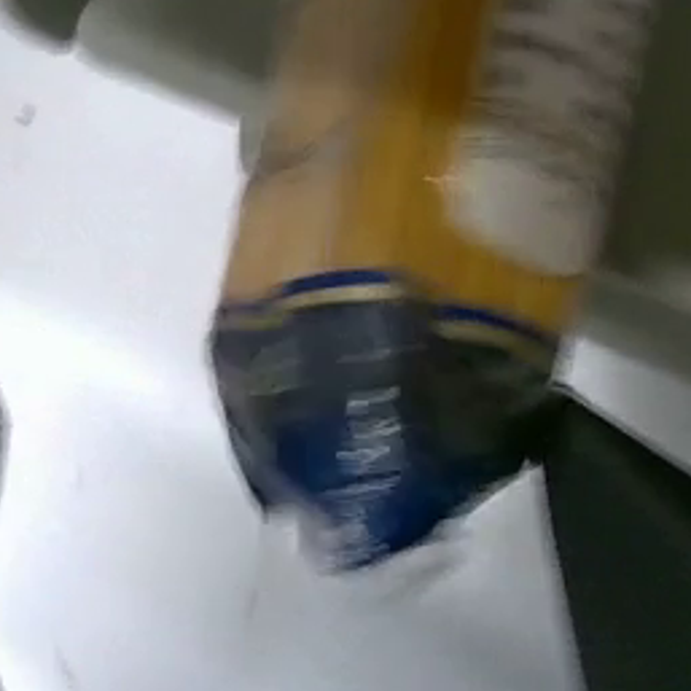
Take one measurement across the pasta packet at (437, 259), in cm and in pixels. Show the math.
True span ~ 4.2 cm
Endpoints: (239, 213), (582, 294)
Span in pixels = sqrt((582 - 239)**2 + (294 - 213)**2) = 352 px
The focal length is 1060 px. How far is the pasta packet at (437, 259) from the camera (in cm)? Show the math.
Depth = focal length * true span / span in pixels = 1060 * 4.2 / 352 = 12.6 cm
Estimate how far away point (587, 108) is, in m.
0.121
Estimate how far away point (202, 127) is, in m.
0.348
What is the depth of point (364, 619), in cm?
28.0
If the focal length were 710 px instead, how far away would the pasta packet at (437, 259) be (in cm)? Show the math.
Depth = focal length * true span / span in pixels = 710 * 4.2 / 352 = 8.5 cm
